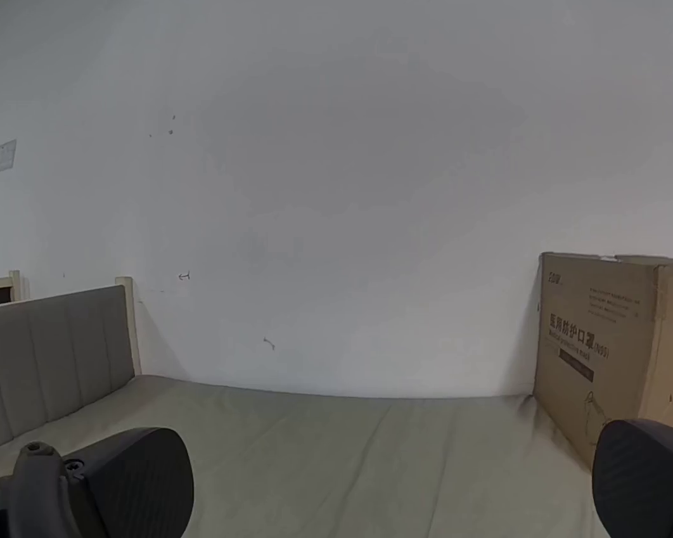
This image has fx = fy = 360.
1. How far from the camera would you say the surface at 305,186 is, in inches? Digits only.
46.7
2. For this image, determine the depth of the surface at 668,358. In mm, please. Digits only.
463
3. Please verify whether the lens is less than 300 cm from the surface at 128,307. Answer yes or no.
Yes.
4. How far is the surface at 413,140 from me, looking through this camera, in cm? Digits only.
111.1
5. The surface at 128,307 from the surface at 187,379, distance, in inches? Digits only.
14.4
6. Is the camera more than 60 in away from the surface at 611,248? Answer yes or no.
No.
